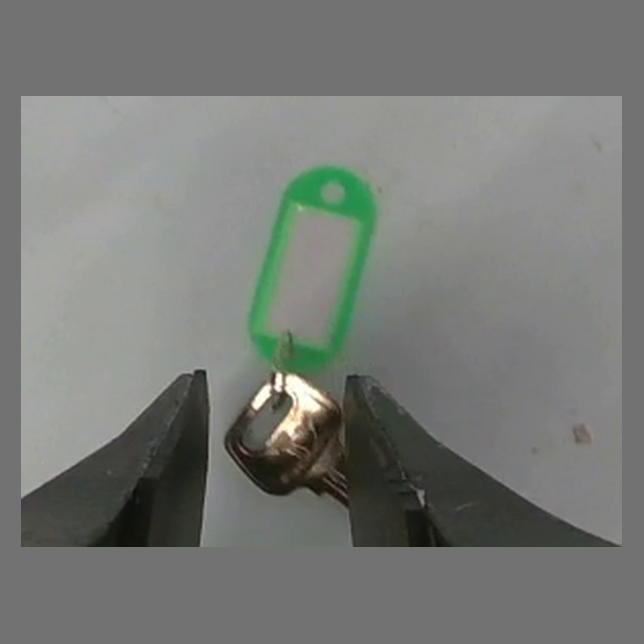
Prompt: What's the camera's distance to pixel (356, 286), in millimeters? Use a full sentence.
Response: The estimated depth of pixel (356, 286) from the camera is 185mm.

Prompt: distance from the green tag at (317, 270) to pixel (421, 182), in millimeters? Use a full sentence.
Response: The distance of the green tag at (317, 270) from pixel (421, 182) is about 33mm.

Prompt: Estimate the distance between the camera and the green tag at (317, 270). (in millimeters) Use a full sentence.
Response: From the lens, the green tag at (317, 270) is about 186mm away.

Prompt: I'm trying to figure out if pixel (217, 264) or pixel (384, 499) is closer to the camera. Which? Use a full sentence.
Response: Between pixel (384, 499) and pixel (217, 264), the nearer to the camera turns out to be pixel (384, 499).

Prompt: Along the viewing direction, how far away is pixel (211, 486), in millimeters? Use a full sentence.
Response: Pixel (211, 486) lies at roughly 175mm from the camera.

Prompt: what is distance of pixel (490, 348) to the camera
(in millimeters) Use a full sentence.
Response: The depth of pixel (490, 348) is 182mm.

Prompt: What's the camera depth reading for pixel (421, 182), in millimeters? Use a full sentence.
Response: Pixel (421, 182) appears at a camera distance of 191mm.

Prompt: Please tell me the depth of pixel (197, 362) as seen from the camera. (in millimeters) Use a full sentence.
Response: From where the picture was taken, pixel (197, 362) is about 182mm away.

